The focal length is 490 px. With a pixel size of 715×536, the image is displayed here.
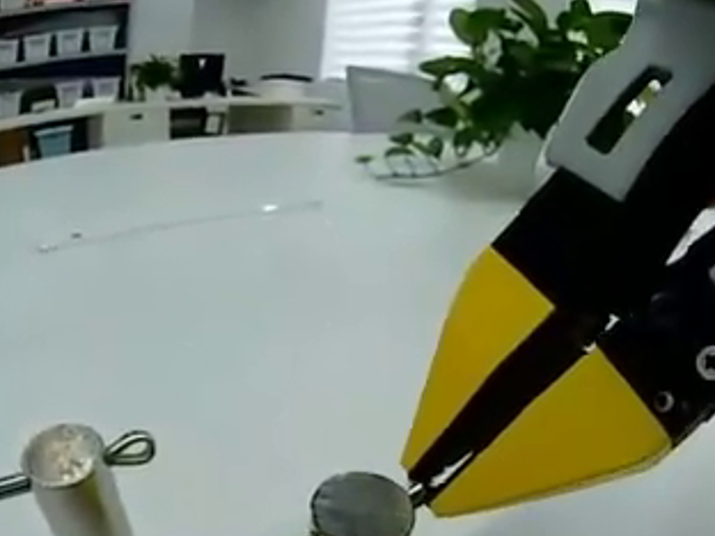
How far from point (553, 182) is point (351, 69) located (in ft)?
4.395

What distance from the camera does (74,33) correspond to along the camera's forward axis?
3.732 m

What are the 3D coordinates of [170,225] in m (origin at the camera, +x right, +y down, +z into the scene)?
(-0.171, -0.044, 0.428)

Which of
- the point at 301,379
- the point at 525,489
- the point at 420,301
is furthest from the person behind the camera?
the point at 420,301

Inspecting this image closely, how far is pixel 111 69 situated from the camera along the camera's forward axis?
408.2 cm

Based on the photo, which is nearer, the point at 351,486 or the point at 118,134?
the point at 351,486

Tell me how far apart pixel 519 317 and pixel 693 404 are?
36mm

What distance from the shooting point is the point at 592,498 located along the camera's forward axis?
0.551 ft

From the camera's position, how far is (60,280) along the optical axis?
0.306 metres

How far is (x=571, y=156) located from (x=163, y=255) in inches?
12.94

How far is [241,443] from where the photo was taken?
0.179 meters

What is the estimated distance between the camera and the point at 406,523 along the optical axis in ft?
0.273

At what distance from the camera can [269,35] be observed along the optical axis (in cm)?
469.5

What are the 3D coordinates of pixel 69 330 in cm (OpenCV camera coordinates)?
(-16.5, 3.0, 24.3)

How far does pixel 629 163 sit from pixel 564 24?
0.784 metres

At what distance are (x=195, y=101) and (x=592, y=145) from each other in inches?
127.74

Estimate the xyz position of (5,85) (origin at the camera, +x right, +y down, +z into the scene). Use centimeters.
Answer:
(-320.3, -192.6, 348.3)

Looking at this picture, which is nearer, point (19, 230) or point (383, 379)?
point (383, 379)

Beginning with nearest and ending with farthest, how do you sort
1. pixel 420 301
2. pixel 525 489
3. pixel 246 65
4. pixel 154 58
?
pixel 525 489, pixel 420 301, pixel 154 58, pixel 246 65

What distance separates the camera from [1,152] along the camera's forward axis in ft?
11.540

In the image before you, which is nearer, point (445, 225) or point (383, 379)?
point (383, 379)

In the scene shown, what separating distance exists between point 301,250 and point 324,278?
0.185 feet

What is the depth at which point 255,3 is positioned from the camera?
4.834 meters
